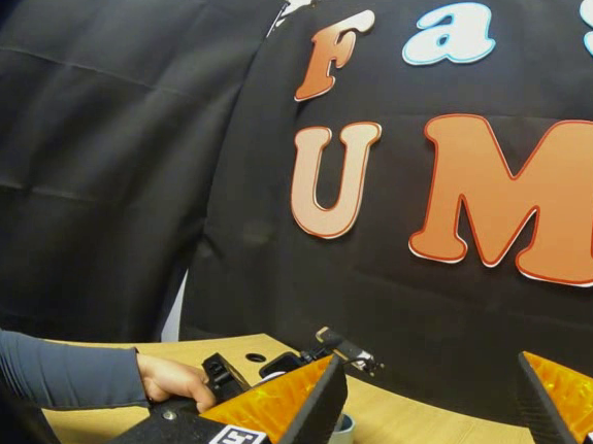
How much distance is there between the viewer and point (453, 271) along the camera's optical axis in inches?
20.15

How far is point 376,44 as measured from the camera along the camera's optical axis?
28.89 inches

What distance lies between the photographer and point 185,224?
3.371 ft

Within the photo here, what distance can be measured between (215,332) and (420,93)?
991 millimetres

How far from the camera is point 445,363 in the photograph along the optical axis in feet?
1.70

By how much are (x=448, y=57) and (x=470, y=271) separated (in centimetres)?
50.5

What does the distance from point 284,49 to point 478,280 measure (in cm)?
103.5

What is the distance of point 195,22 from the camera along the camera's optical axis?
2.991 feet

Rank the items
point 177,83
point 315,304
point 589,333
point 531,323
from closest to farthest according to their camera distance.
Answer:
point 589,333
point 531,323
point 315,304
point 177,83

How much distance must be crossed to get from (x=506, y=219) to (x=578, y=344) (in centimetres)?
26.5

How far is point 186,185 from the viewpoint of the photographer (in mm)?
1014

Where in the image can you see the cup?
[338,441]

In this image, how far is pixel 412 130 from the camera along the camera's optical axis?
0.60 m

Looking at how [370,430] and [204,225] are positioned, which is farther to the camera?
[204,225]

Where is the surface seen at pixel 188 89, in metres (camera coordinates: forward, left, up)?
(0.958, 0.390, 0.457)

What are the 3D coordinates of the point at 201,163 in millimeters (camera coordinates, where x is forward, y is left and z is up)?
(1038, 321, 204)

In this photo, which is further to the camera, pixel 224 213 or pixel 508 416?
pixel 224 213

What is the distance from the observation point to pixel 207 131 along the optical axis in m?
1.03
